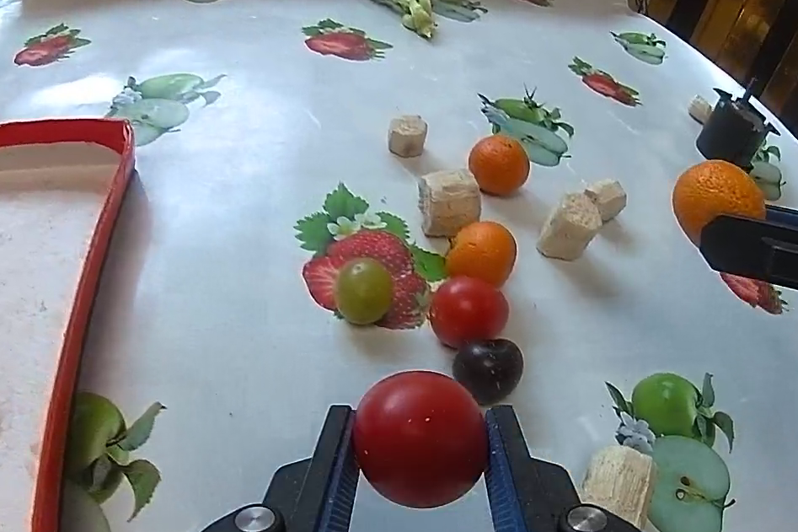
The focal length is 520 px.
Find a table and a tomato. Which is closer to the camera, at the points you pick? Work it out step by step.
Table: pixel (243, 206), depth ≈ 25.5 cm
Tomato: pixel (420, 437), depth ≈ 10.1 cm
Depths: 10.1 < 25.5
Closer to the camera: tomato
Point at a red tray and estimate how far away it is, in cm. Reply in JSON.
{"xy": [49, 341], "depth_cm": 17.8}
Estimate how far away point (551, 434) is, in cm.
20.8
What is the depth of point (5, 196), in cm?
21.9
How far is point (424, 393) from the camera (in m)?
0.106
